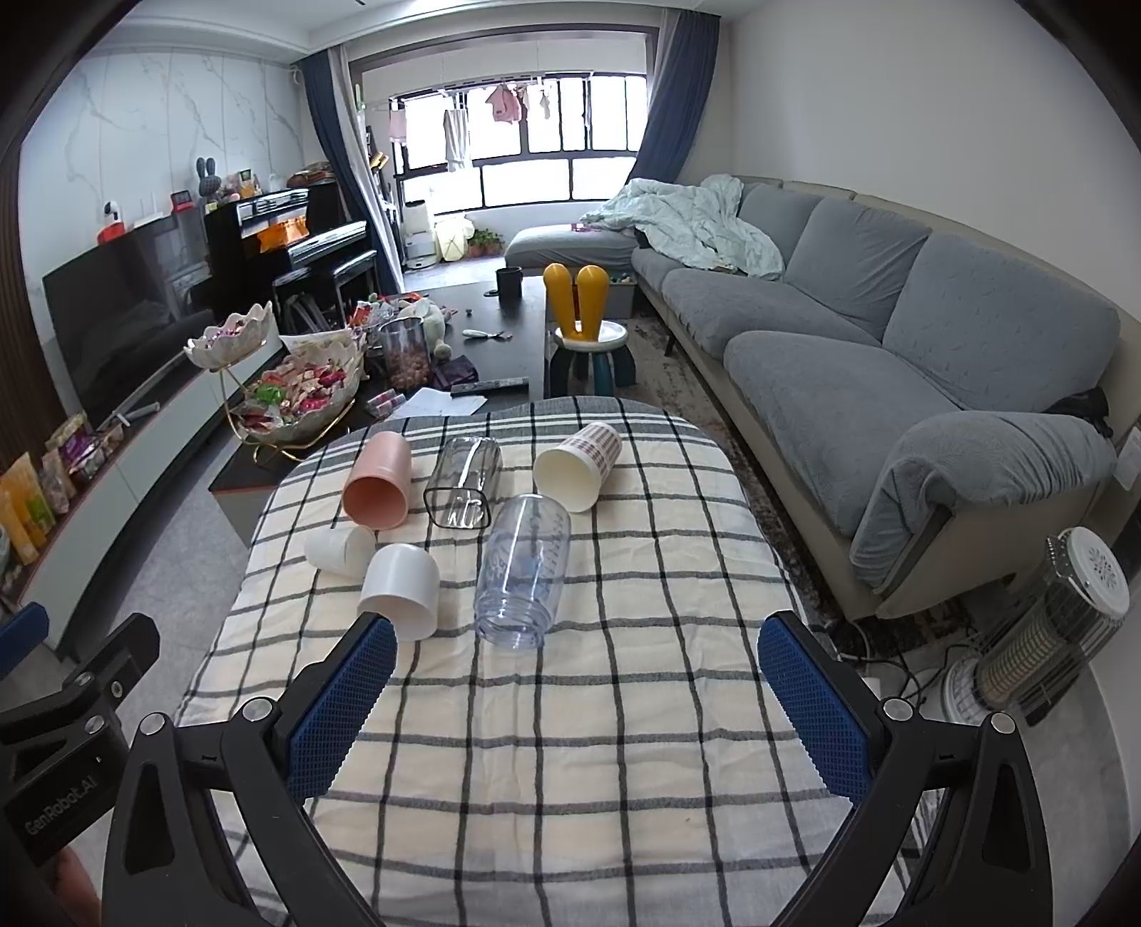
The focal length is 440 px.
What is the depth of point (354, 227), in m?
2.409
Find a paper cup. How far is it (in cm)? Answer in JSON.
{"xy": [572, 471], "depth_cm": 43.0}
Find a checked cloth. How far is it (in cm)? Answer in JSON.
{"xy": [624, 774], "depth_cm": 26.0}
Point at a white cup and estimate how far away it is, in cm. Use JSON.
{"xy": [401, 584], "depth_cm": 31.7}
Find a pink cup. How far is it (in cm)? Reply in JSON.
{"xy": [378, 487], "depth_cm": 44.1}
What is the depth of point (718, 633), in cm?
34.3
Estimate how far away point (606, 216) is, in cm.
240.7
